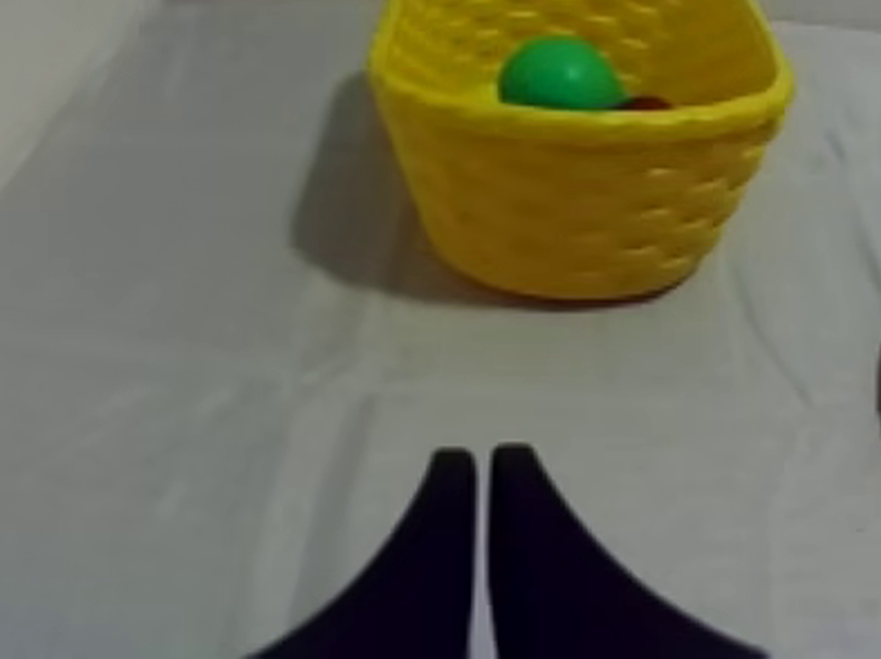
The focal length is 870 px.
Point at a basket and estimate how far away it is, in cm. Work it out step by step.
Position in the image: (575, 200)
Endpoints: (370, 73), (762, 146)
Size in pixels = sqrt((762 - 370)^2 + (146 - 73)^2) = 399 px
Physical size: about 15.9 cm
Depth = focal length * physical size / size in pixels = 870 * 15.9 / 399 = 34.7 cm
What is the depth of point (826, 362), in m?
0.36
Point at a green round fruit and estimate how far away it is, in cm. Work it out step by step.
Position in the image: (559, 75)
Endpoints: (501, 72), (613, 72)
Size in pixels = 613 - 501 = 112 px
Physical size: about 5.9 cm
Depth = focal length * physical size / size in pixels = 870 * 5.9 / 112 = 45.8 cm
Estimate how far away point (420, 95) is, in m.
0.32
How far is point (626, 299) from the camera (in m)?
0.39
